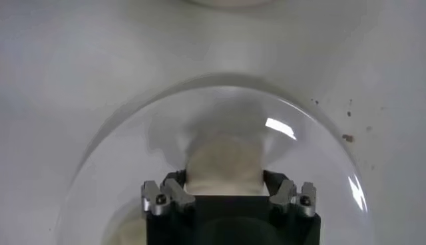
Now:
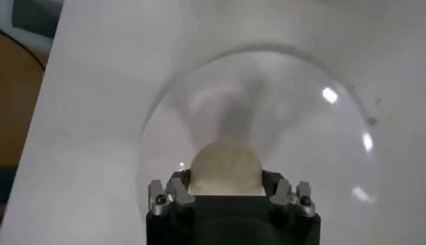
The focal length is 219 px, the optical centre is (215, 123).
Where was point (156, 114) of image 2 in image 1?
[77, 191]
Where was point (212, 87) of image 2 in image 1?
[144, 142]
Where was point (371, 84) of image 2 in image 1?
[335, 96]
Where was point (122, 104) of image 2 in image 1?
[35, 186]
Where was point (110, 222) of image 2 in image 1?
out of view
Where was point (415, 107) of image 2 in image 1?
[389, 112]
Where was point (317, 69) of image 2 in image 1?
[269, 93]
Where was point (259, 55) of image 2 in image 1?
[195, 92]
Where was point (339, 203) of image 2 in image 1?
out of view
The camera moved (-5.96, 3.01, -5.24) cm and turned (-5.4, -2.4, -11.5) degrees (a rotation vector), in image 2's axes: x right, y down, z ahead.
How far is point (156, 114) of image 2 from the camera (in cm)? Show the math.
Same point in image 1: (77, 191)
Lens distortion: small
Corrected for the turn = (77, 191) rotated by (5.4, 2.4, 11.5) degrees = (84, 141)
Disparity in x = 84 − 156 = -72 px
Pixels from centre = 84 − 215 = -131 px
Depth = (focal length × move right − pixels from centre × move ahead) / disparity = (219 × (-5.96) − (-131) × (-5.24)) / (-72) = (-1305.24 − 686.44) / (-72) = -1991.68 / (-72) = 27.7 cm
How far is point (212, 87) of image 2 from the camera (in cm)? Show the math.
Same point in image 1: (144, 142)
Lens distortion: small
Corrected for the turn = (144, 142) rotated by (5.4, 2.4, 11.5) degrees = (154, 108)
Disparity in x = 154 − 212 = -58 px
Pixels from centre = 154 − 215 = -61 px
Depth = (focal length × move right − pixels from centre × move ahead) / disparity = (219 × (-5.96) − (-61) × (-5.24)) / (-58) = (-1305.24 − 319.64) / (-58) = -1624.88 / (-58) = 28.0 cm
